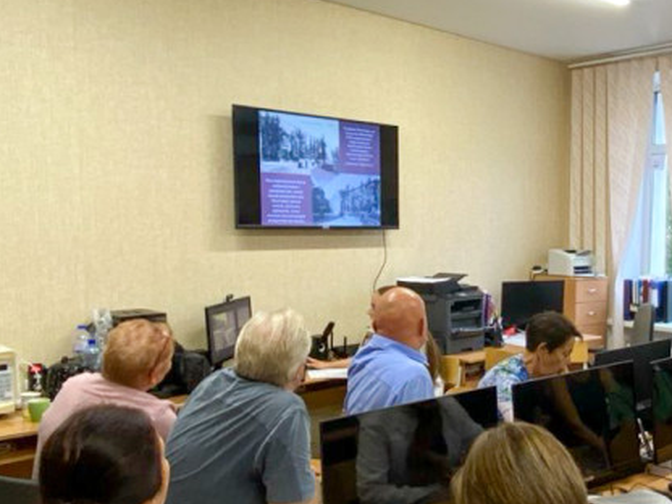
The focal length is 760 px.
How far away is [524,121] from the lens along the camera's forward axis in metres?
5.87

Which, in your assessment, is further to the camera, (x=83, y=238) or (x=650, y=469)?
(x=83, y=238)

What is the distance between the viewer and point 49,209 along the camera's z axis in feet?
13.0

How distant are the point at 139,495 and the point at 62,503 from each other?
0.12m

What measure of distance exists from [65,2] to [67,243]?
1138mm

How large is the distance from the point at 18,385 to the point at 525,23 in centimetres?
364

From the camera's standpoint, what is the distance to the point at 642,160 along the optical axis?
5.57 metres

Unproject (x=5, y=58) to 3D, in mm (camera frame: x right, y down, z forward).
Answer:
(-1422, -859, 3837)

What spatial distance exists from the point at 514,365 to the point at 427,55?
113 inches

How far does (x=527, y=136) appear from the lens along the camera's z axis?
232 inches

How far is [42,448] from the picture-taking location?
4.49 ft

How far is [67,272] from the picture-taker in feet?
13.1

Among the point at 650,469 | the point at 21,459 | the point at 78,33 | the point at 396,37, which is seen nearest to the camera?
the point at 650,469

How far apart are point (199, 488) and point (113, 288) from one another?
2059mm

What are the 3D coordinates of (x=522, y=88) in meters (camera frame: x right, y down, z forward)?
(1.49, -1.29, 5.85)

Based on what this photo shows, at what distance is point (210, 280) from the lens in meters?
4.47

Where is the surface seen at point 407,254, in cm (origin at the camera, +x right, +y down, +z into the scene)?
(53, 2, 527)

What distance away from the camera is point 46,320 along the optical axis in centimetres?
394

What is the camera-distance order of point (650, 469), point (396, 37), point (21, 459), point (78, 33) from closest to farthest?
point (650, 469) → point (21, 459) → point (78, 33) → point (396, 37)

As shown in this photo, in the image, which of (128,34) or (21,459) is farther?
(128,34)

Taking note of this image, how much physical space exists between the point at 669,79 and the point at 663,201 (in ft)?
3.01

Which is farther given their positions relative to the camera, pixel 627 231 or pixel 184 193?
pixel 627 231

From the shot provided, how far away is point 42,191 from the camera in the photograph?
3.94 metres
